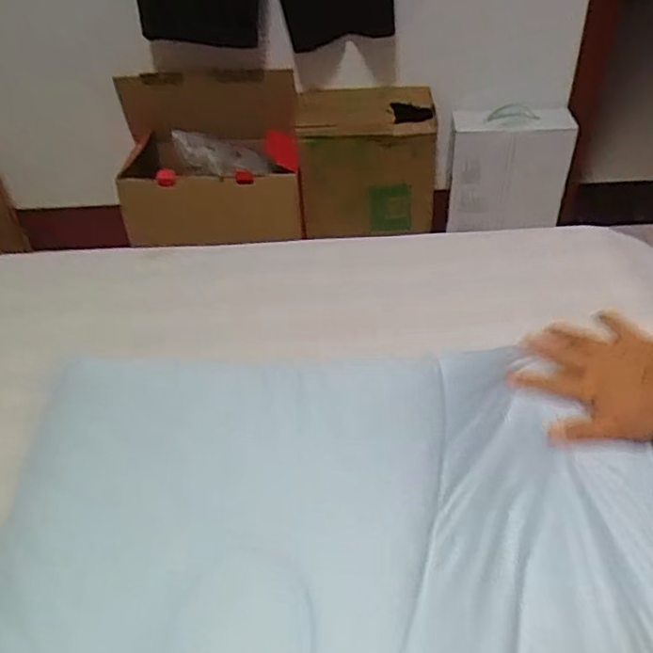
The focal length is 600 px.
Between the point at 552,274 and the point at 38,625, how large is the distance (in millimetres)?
632

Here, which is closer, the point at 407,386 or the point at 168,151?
the point at 407,386

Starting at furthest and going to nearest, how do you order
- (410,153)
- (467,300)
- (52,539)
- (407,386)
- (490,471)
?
(410,153) > (467,300) > (407,386) > (490,471) > (52,539)

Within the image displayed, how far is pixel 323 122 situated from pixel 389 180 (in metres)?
0.209

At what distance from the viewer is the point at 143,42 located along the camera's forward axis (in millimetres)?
1488

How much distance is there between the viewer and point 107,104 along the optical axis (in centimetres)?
167.0

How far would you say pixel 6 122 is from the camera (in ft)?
5.574

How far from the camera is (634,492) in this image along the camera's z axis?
0.482m

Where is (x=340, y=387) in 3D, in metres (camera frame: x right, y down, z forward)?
(0.012, 0.054, 0.541)

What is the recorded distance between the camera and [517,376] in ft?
1.911

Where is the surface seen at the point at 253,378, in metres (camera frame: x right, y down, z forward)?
(-0.064, 0.046, 0.533)

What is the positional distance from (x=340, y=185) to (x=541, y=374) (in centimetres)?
103.6

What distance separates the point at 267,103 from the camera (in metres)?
1.590

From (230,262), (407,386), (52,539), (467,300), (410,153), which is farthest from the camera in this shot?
(410,153)

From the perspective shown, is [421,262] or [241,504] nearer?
[241,504]

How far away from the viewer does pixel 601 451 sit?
512 mm

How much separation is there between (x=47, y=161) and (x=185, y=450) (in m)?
1.627

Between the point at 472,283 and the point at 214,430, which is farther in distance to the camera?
the point at 472,283

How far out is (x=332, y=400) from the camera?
0.530 meters

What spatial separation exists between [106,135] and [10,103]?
25.2 cm

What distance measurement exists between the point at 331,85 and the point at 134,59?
0.518 meters

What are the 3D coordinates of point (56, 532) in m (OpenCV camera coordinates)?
(-0.198, 0.151, 0.443)

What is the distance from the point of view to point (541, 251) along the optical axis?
771 millimetres
